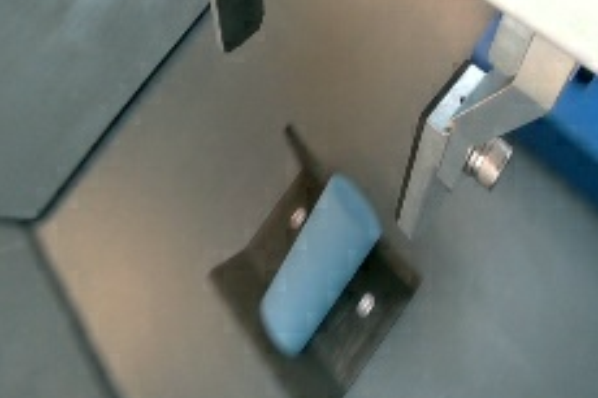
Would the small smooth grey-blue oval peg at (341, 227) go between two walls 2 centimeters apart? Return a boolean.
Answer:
false
